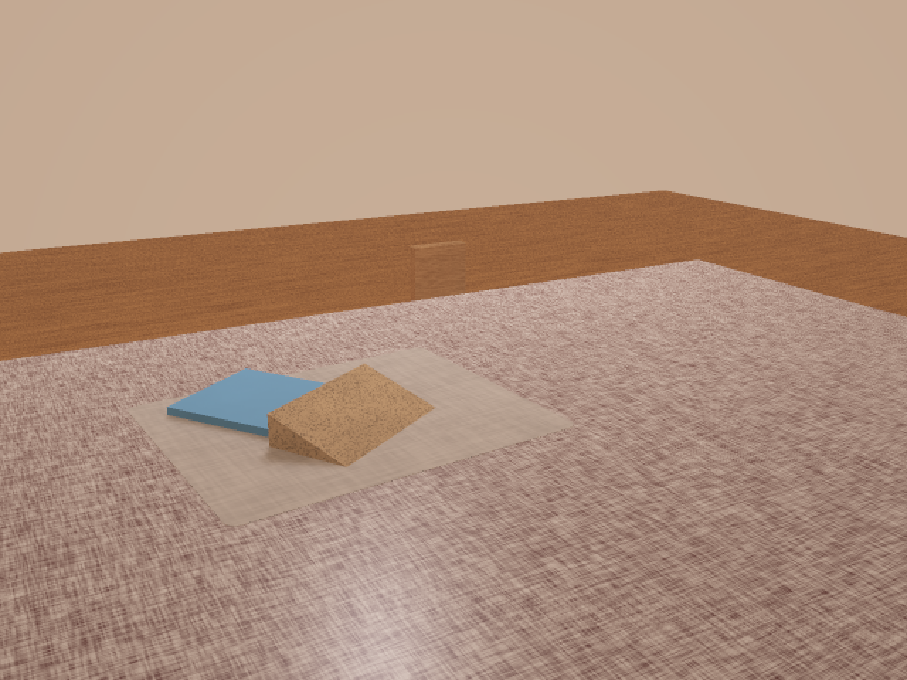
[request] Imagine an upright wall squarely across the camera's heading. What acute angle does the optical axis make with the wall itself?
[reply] 72 deg
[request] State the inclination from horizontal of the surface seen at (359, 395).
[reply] 21 deg
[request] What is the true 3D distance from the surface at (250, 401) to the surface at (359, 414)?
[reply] 109mm
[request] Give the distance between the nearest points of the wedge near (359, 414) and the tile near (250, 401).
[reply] 10mm
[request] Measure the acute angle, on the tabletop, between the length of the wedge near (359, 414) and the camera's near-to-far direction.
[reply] 29 deg
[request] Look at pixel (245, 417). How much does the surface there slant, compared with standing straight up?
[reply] 88 deg
